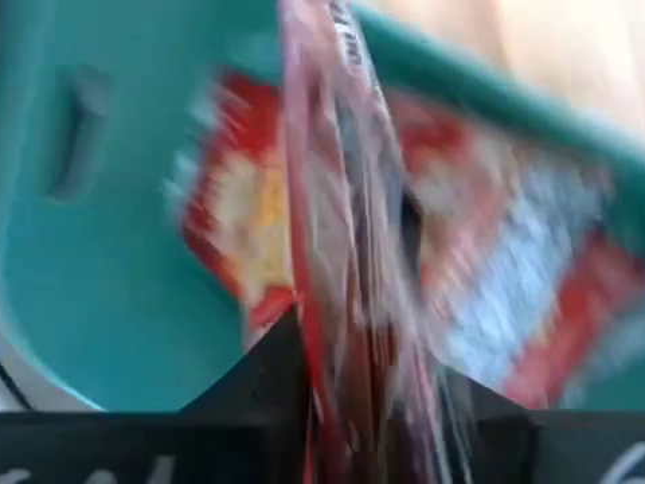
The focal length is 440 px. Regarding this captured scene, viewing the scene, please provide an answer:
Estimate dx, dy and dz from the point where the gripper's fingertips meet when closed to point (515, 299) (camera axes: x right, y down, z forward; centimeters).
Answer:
(8.1, 0.6, 8.5)

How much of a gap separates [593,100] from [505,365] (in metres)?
0.129

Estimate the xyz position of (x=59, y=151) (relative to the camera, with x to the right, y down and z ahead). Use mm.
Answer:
(-106, -37, 167)

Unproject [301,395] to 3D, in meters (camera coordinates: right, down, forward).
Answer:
(-0.003, 0.024, 0.068)

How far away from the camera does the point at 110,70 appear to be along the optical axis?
16.7cm

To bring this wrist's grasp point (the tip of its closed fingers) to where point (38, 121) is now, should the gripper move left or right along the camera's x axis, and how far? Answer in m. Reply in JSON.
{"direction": "left", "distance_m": 0.109}

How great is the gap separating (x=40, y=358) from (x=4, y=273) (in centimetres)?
4.4

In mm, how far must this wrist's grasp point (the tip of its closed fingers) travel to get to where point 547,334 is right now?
134

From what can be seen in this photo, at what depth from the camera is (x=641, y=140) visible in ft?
0.695

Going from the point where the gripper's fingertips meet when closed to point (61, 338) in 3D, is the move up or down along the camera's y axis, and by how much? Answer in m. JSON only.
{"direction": "down", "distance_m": 0.025}

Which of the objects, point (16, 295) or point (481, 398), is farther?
point (16, 295)

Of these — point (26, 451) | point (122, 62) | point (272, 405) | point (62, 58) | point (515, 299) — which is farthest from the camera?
point (515, 299)

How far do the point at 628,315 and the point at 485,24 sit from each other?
0.475ft

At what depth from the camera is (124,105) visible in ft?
0.592

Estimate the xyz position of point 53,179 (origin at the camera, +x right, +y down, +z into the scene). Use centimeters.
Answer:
(-11.2, -2.6, 17.1)

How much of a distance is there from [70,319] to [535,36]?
9.91 inches

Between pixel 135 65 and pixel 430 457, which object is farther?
pixel 135 65

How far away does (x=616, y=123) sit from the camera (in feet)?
0.694

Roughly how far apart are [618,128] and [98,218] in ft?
0.813

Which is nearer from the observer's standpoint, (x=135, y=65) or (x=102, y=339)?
(x=135, y=65)

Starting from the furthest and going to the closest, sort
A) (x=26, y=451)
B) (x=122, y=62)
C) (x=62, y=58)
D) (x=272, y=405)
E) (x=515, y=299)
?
(x=515, y=299) > (x=122, y=62) > (x=62, y=58) > (x=272, y=405) > (x=26, y=451)

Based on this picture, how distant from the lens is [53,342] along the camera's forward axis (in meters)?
0.189

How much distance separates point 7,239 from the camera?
0.166 m

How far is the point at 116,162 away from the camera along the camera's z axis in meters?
0.192

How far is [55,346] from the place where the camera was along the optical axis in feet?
0.624

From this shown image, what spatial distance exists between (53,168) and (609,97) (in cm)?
24.7

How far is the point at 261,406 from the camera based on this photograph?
5.8 cm
